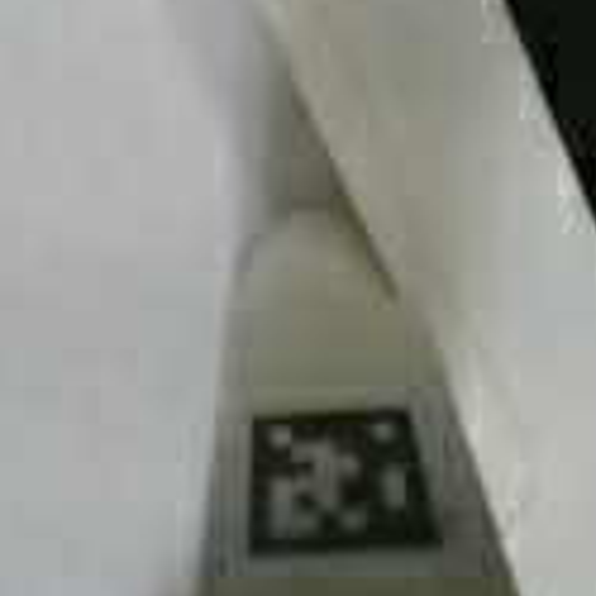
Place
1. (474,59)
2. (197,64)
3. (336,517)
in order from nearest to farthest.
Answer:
(336,517) < (474,59) < (197,64)

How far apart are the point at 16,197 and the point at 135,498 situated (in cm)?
4.0

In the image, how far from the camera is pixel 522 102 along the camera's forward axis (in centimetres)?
11.3

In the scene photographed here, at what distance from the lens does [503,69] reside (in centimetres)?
11.2

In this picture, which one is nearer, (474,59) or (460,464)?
(460,464)

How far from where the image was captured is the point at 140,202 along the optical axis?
13.9 centimetres

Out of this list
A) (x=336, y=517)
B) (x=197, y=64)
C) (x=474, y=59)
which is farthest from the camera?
(x=197, y=64)

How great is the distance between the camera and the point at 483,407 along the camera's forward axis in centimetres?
12.1

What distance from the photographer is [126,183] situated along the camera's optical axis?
0.454 ft

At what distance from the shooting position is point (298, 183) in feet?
0.458

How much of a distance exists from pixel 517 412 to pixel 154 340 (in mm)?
67

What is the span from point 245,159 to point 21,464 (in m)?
0.056

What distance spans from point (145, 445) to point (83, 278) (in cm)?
2.2

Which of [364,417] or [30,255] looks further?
[30,255]

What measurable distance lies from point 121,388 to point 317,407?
6.4 centimetres

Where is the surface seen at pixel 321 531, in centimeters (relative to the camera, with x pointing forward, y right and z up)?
(7.7, 0.2, -1.4)

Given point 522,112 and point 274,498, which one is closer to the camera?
point 274,498

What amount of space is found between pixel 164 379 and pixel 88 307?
16mm

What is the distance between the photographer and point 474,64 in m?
0.111

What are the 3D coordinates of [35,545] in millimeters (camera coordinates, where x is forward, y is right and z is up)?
(151, -53, -28)

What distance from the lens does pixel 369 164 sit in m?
0.113

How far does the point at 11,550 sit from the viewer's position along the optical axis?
15.0 centimetres

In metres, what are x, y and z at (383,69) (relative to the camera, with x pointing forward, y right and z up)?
(0.111, 0.013, 0.019)
